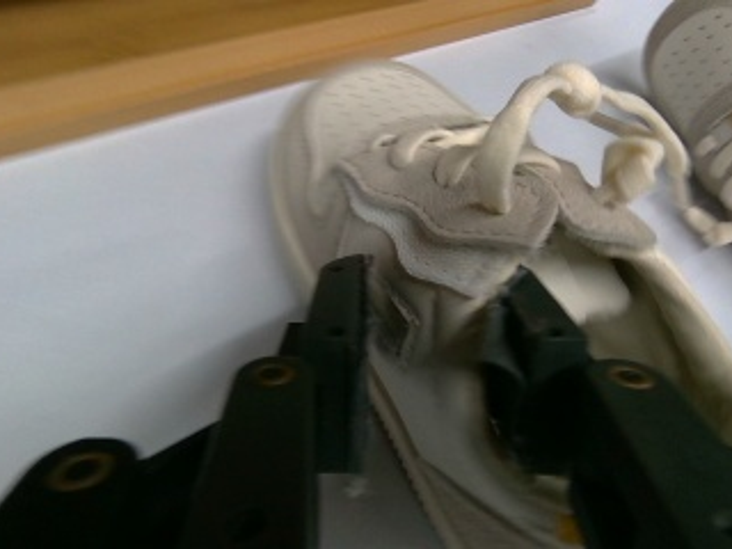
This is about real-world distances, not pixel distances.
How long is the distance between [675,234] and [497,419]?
159 mm

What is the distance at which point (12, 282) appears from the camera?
0.136 metres

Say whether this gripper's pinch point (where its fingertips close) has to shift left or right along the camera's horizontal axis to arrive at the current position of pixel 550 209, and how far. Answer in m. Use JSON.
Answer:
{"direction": "right", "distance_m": 0.024}

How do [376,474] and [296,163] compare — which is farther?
[296,163]

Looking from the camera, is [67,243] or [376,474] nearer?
[376,474]

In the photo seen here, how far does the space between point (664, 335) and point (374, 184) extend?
75 mm

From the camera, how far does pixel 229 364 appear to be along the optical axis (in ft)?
0.450

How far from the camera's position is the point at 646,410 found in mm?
64

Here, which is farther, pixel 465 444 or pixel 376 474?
pixel 376 474

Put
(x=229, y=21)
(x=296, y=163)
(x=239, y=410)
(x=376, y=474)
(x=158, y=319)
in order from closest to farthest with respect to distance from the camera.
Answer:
(x=239, y=410), (x=376, y=474), (x=158, y=319), (x=296, y=163), (x=229, y=21)

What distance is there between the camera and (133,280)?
0.144m

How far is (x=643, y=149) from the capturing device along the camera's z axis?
0.096m

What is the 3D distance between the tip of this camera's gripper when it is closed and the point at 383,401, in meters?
0.026

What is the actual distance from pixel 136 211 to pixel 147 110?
1.54 inches

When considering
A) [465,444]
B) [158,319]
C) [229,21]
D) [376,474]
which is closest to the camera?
[465,444]

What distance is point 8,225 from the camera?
144mm

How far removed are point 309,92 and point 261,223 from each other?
5.9cm

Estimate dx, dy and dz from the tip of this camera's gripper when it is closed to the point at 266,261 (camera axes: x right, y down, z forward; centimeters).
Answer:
(-4.5, -1.0, 4.2)

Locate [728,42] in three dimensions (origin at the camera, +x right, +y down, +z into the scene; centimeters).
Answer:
(13.9, -8.9, 18.4)

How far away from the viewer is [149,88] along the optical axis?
168 millimetres

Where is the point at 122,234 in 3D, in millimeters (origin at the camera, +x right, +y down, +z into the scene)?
(-73, -12, 150)

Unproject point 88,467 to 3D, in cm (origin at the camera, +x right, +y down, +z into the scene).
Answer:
(-3.4, 2.3, 6.1)

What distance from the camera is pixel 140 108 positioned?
0.550 ft

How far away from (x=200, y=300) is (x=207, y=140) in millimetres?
62

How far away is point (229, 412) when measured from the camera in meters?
0.064

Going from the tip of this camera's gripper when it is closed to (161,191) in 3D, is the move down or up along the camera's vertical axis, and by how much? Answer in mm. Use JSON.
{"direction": "up", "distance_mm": 33}

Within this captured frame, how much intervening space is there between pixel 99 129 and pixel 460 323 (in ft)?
0.454
